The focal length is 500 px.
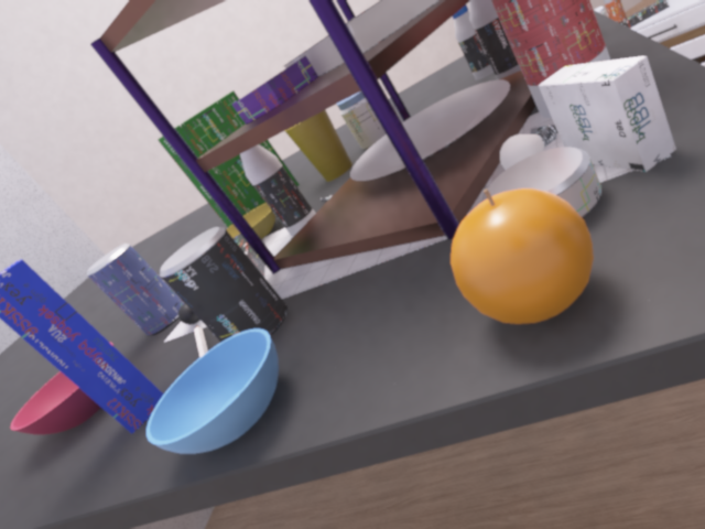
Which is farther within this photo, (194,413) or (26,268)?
(26,268)

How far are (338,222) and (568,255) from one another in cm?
39.1

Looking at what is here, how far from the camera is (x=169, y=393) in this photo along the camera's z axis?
423 millimetres

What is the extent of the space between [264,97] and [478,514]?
104.3cm

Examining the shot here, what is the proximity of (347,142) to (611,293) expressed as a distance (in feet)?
2.92

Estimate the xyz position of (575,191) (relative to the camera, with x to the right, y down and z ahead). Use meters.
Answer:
(0.158, -0.052, 0.341)

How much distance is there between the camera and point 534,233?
25.4 cm

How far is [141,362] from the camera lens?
66.5cm

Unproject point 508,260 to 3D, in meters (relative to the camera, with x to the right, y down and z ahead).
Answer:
(0.082, -0.002, 0.257)

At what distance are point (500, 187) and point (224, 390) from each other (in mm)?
289

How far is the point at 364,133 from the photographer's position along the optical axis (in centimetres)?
90.7

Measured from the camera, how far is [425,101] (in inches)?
39.29

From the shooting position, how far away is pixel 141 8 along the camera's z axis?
0.47m

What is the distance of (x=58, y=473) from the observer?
20.63 inches

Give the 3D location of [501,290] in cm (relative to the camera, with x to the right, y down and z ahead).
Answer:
(8.1, 1.4, 26.3)

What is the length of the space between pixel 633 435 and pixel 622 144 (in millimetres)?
961

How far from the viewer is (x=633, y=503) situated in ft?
3.17

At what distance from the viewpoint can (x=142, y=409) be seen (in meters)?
0.51

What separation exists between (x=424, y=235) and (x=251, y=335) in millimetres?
183
